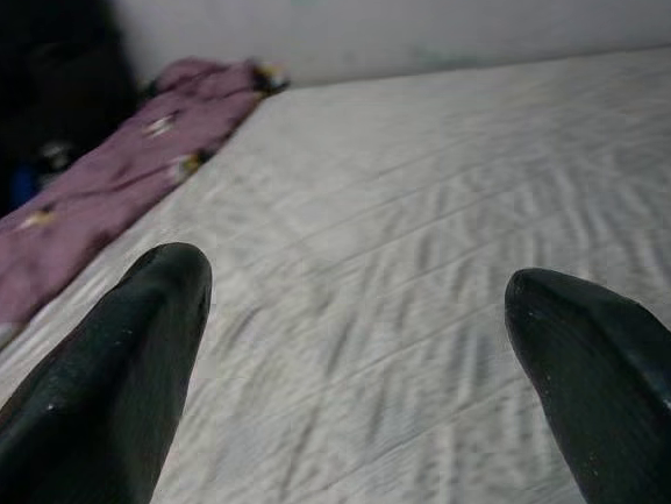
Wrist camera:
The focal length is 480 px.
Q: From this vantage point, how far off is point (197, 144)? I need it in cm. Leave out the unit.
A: 113.9
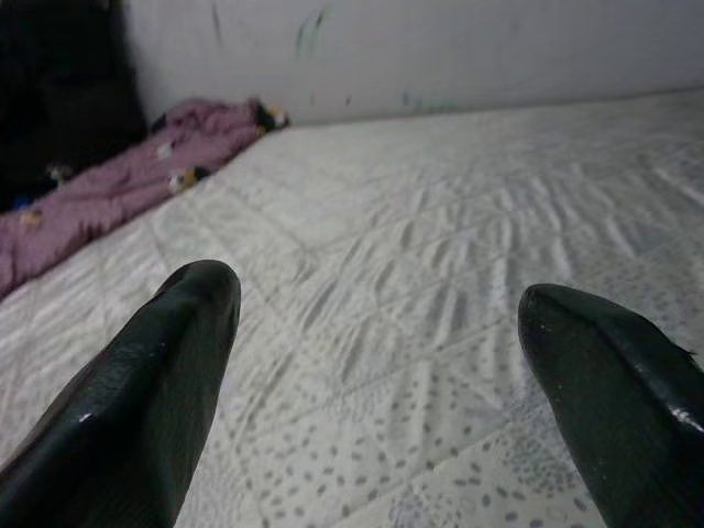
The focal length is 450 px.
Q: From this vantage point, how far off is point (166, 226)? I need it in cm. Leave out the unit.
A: 85.8
